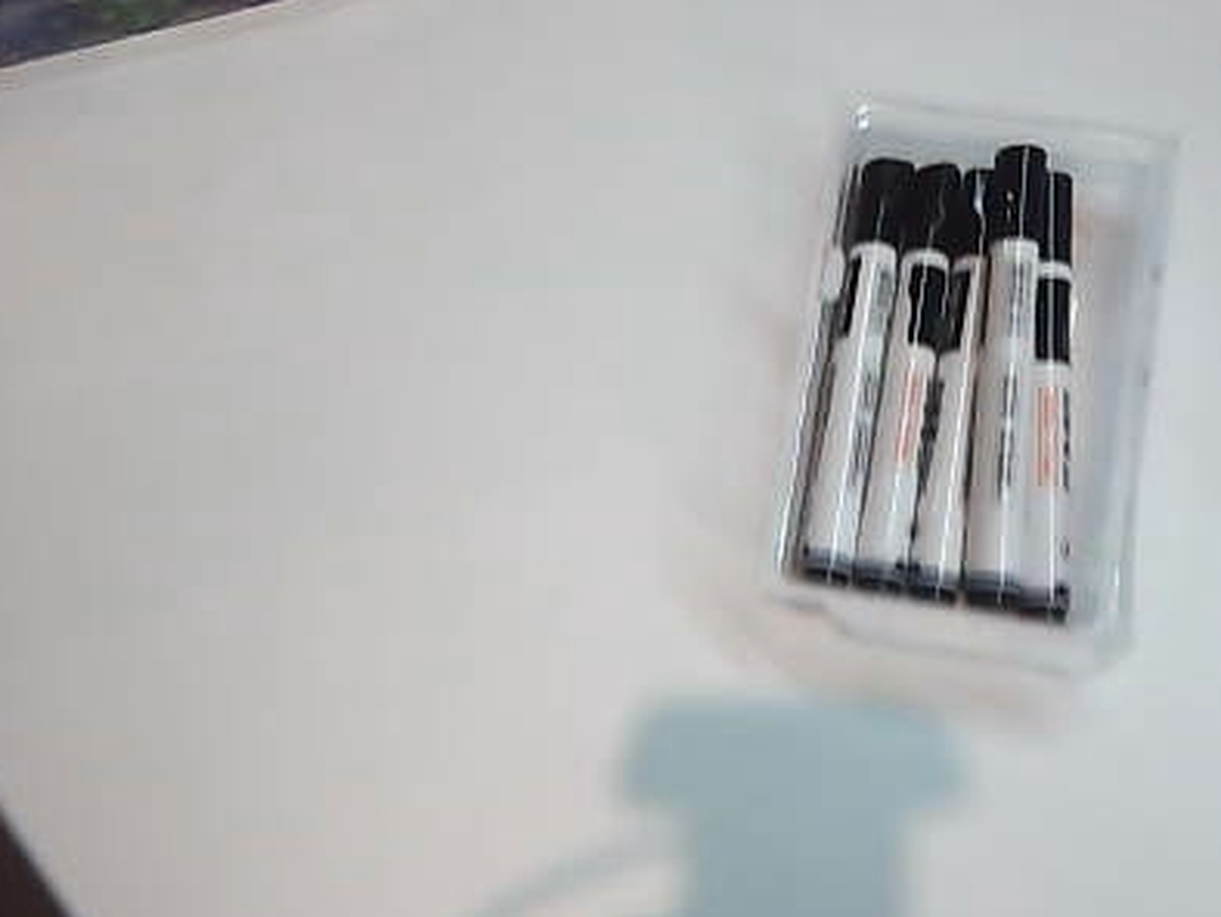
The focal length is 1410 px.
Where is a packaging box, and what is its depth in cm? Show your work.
Pixel: (1132, 388)
Edge pixels: (800, 371), (1146, 405)
Apparent span = √((1146 - 800)² + (405 - 371)²) = 348 px
Physical span ≈ 10.4 cm
Distance = focal length × physical span / apparent span = 1410 × 10.4 / 348 = 42.1 cm
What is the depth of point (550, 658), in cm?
41.9
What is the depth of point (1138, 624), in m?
0.410
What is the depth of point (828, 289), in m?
0.447
